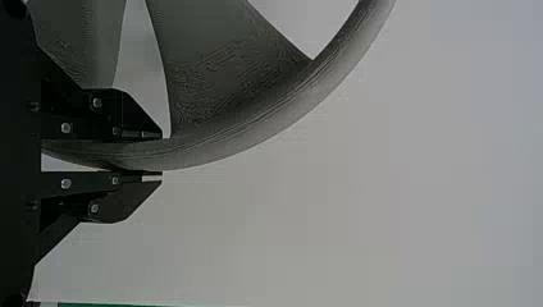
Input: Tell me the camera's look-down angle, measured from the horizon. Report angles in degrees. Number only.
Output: 85
